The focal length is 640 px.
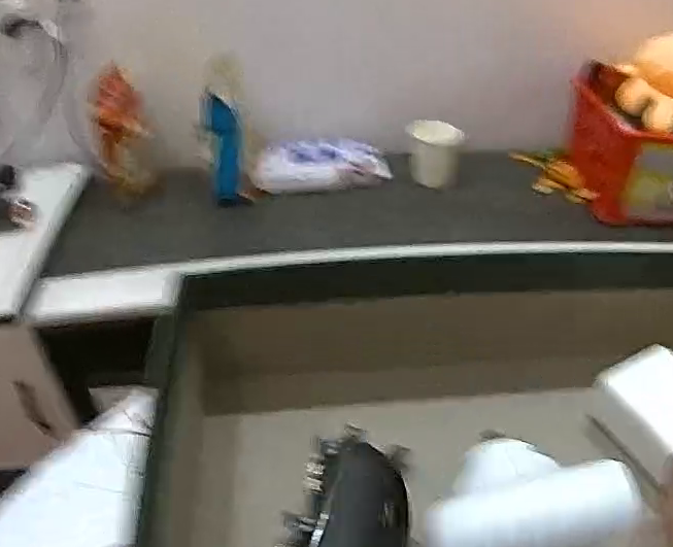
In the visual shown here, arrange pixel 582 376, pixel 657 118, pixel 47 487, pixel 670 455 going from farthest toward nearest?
pixel 657 118 > pixel 582 376 > pixel 47 487 > pixel 670 455

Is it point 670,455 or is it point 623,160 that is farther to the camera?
point 623,160

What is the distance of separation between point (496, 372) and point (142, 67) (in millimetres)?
914

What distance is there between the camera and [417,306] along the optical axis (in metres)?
0.24

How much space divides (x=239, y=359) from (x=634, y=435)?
0.498 ft

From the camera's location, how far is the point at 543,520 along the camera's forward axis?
0.14 meters

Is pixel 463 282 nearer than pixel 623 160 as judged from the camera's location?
Yes

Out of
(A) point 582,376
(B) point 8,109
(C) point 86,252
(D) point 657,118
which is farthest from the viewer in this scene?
(B) point 8,109

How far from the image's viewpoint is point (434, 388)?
9.63 inches

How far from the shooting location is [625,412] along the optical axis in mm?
210

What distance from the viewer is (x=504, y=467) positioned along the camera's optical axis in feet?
0.58

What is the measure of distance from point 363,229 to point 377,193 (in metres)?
0.10

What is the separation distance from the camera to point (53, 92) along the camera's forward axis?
98.3 cm

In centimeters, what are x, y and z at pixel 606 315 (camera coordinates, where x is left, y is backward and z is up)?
(-10.8, -23.9, -1.4)

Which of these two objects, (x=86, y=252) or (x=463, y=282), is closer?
(x=463, y=282)

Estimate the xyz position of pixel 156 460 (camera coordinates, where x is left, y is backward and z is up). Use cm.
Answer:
(5.3, -17.3, -5.2)

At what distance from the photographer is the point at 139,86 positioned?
1.00m

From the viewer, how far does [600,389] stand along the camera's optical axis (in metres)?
0.22

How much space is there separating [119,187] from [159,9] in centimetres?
29.6

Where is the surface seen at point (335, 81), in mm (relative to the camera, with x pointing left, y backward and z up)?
(6, -1018, 318)

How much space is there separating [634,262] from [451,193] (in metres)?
0.76

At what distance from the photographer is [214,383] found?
24.3 centimetres

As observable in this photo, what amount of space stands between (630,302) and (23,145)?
1084 millimetres
